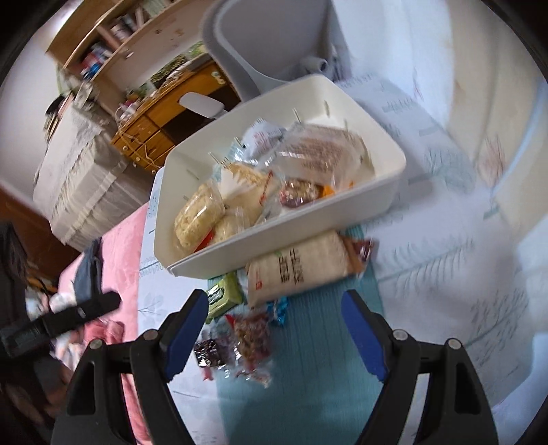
Q1. Give the depth of the green packet located at x=223, y=294 relative to the camera. In m, please. A rough figure will do. Leave out the unit.
A1. 0.27

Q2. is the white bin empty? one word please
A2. no

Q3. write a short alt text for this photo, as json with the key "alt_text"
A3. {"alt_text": "a gripper over a table with a white bin of packaged snacks and a few more packets lying in front of it"}

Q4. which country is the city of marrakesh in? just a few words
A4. morocco

Q5. What distance separates the point located at x=209, y=349 from the camera? In m, please. A rough figure will do. Leave out the unit.
A5. 0.25

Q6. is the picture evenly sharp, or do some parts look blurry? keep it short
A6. blurry around the edges

